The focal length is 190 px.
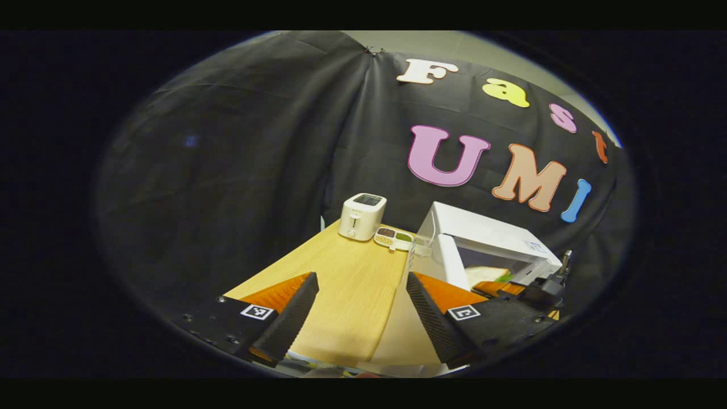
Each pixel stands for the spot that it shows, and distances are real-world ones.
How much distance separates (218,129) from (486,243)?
0.69 metres

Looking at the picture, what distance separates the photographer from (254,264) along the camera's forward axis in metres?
0.60

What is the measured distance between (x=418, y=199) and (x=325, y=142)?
1.534 ft

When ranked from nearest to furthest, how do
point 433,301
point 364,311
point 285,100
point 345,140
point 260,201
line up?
1. point 433,301
2. point 364,311
3. point 285,100
4. point 260,201
5. point 345,140

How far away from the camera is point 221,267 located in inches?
18.35

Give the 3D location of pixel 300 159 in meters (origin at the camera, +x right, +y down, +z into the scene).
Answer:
(-0.232, -0.202, 0.630)

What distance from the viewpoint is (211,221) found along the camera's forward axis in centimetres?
39.4

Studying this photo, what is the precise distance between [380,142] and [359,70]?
1.338 feet

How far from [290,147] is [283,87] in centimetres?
24.3

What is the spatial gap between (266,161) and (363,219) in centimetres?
38.2

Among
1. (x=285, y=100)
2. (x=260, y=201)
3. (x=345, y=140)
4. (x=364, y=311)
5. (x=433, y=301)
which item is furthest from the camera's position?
(x=345, y=140)

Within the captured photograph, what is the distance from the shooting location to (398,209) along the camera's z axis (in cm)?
78.1

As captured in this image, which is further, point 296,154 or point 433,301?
point 296,154

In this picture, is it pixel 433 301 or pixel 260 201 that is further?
pixel 260 201

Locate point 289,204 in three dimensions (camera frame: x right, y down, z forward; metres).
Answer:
(-0.294, -0.012, 0.690)

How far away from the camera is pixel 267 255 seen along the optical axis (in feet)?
2.16

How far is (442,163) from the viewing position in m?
0.64

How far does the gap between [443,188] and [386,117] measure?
40.1cm

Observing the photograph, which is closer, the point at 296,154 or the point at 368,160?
the point at 296,154

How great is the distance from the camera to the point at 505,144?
1.645 feet

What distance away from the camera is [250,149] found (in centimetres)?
43.2

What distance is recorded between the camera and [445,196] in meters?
0.68

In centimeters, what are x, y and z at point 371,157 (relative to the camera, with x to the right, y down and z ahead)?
(3.5, -23.7, 73.2)
